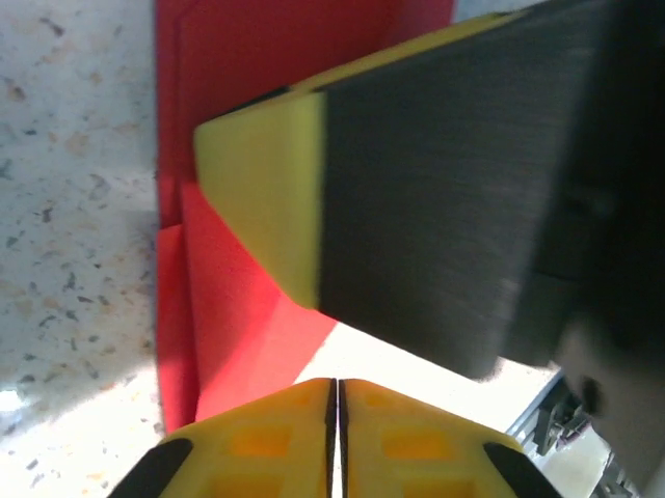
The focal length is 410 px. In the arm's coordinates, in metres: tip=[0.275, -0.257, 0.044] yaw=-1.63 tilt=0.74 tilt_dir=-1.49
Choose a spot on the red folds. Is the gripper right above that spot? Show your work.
Red folds: at (229, 311)
Where the gripper would land: (262, 335)
Error right in the picture ~ -0.009 m
Error up in the picture ~ 0.012 m
Picture right, in the arm's axes = (cos(yaw), sin(yaw)) = (cos(-1.63), sin(-1.63)) = (-0.059, -0.998)
Picture up, in the arm's axes = (-sin(yaw), cos(yaw)) = (0.998, -0.059)
Move = error right * picture right + error up * picture up = -0.009 * (-0.059, -0.998) + 0.012 * (0.998, -0.059) = (0.013, 0.008) m
Target = tip + move = (0.275, -0.257) + (0.013, 0.008) = (0.288, -0.249) m
Distance to move = sqrt(0.013**2 + 0.008**2) = 0.015 m
Lined up (within 0.02 m)? 0.015 < 0.02, so yes
